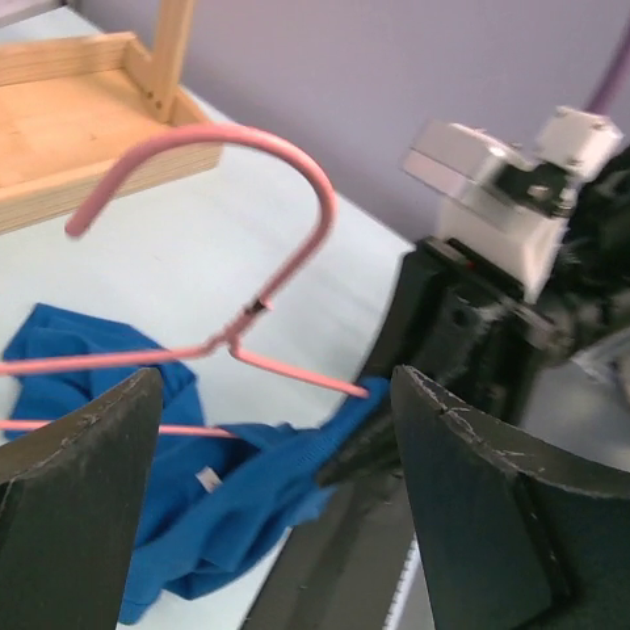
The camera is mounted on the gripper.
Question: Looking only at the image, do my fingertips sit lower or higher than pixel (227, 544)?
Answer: In the image, the fingertips appear higher than pixel (227, 544).

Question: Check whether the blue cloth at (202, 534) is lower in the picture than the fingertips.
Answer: Yes.

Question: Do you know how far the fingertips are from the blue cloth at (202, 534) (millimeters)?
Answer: I estimate 188mm.

